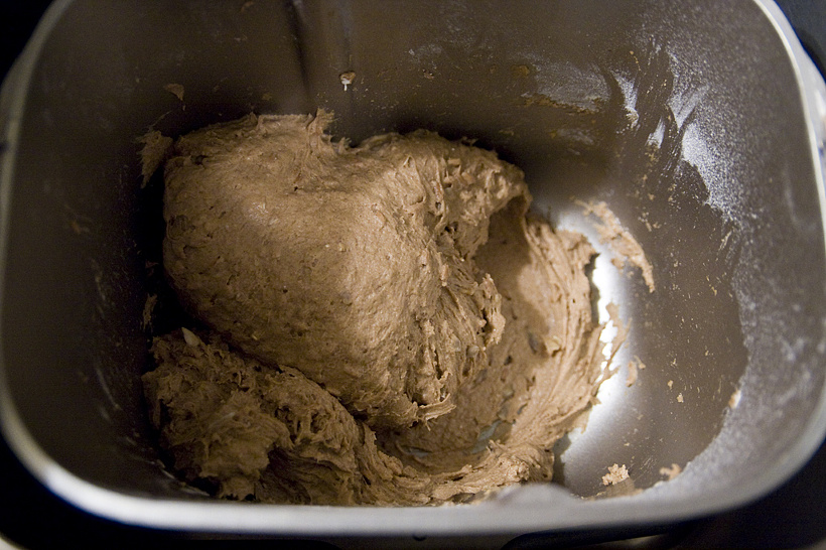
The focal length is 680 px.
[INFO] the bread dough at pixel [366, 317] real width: 0.130 metres.
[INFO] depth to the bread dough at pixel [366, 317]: 0.193 metres.
